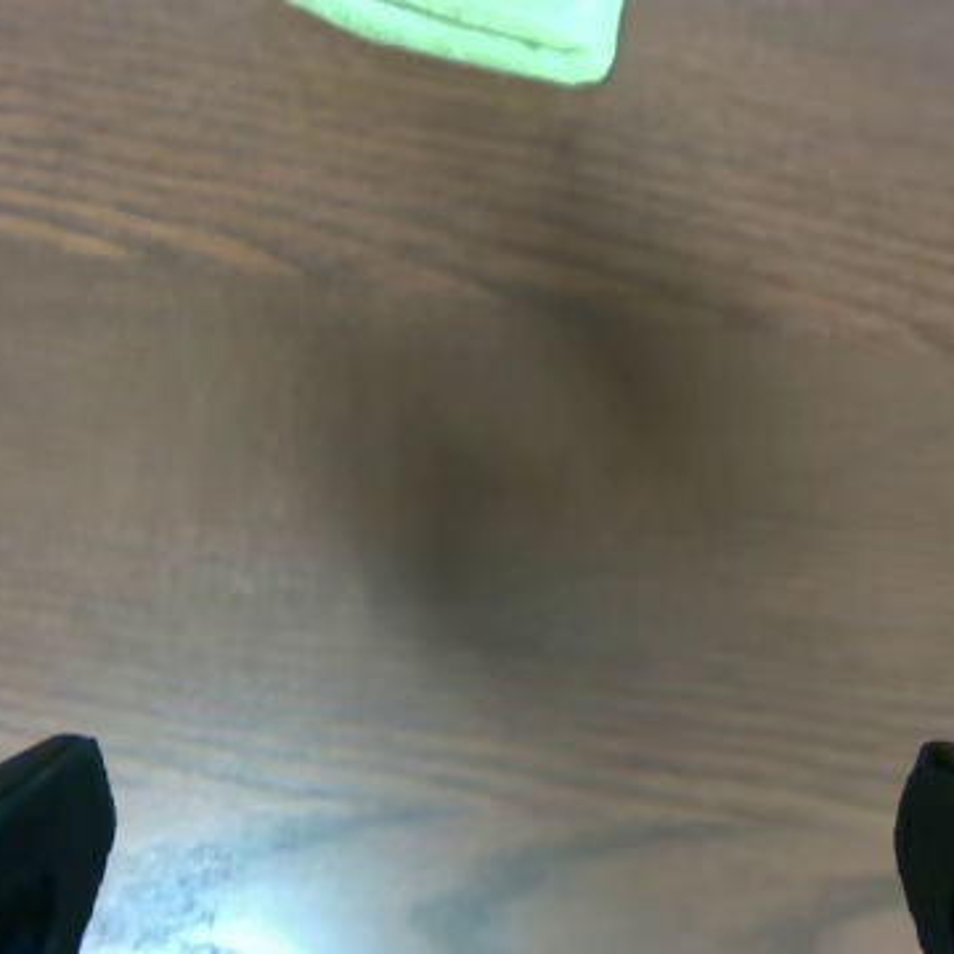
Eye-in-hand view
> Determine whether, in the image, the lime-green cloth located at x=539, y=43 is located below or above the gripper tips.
Above.
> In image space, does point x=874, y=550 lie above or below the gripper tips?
Above.
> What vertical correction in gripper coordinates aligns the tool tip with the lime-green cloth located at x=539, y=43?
Up: 78 mm.
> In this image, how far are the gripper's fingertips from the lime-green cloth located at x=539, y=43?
About 327 mm.
